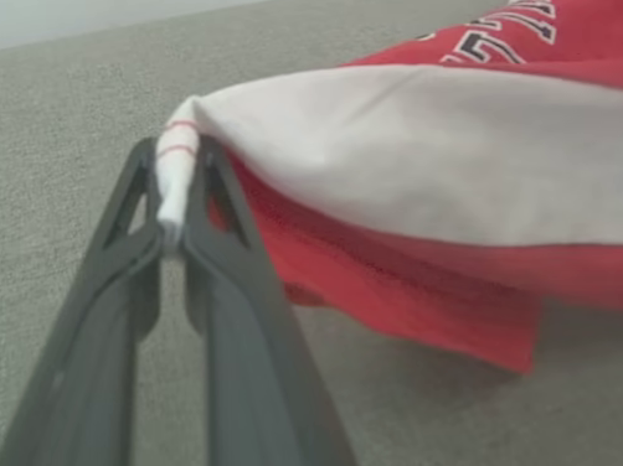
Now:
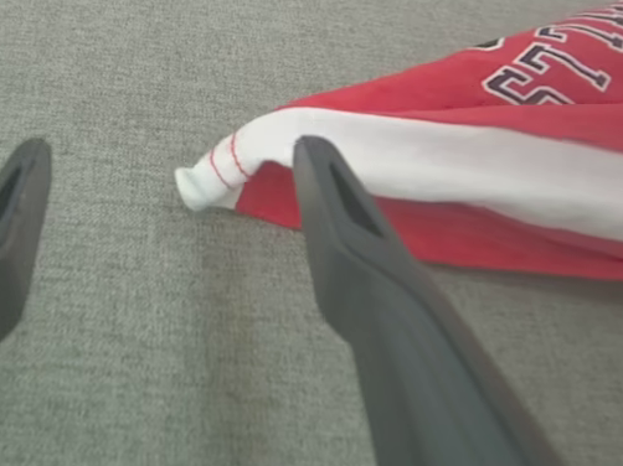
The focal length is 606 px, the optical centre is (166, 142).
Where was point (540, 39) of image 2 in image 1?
moved
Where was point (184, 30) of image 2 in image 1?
out of view
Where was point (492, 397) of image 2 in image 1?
on the gripper
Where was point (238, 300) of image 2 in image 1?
out of view
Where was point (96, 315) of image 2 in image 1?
out of view
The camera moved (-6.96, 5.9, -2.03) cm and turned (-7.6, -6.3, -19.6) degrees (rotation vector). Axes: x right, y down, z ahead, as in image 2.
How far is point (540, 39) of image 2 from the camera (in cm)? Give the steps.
Match in image 1: it moved, so can't triangulate
Estimated depth ≈ 17.6 cm
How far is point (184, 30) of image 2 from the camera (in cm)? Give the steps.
Match in image 1: out of view, so can't triangulate
Estimated depth ≈ 22.5 cm
